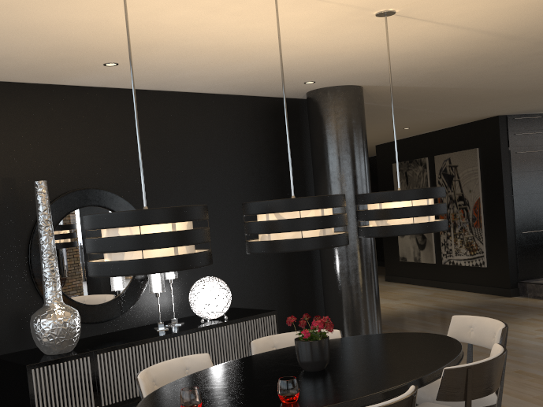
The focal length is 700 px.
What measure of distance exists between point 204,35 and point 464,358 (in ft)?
13.9

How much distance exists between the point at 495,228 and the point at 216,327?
258 inches

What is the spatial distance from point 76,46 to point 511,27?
292 cm

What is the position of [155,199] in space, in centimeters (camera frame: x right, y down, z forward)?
(-98, -3, 590)

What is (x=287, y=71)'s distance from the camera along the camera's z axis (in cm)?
572

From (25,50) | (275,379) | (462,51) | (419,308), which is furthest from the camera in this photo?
(419,308)

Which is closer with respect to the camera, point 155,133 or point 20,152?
point 20,152

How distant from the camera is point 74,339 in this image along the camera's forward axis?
4.76 metres

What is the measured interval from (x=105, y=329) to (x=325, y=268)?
7.48 ft

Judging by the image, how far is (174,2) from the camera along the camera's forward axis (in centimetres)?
366

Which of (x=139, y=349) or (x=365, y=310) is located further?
(x=365, y=310)

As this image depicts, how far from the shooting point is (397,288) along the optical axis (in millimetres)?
12690

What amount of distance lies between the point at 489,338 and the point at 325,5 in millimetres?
2289

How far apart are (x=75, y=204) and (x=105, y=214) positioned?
2727 mm

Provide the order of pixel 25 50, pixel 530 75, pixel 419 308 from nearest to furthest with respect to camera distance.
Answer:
pixel 25 50
pixel 530 75
pixel 419 308

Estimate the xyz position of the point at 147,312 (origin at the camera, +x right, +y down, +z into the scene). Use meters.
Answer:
(-1.04, 0.92, 5.76)

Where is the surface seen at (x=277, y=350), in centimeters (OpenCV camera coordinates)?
(4, 90, 421)

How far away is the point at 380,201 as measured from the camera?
4011mm

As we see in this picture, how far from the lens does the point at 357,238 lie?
21.7 feet

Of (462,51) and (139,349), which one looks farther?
(462,51)

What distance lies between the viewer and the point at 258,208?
3421mm

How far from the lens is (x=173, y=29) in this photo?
13.6 ft

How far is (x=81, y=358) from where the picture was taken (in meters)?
4.68
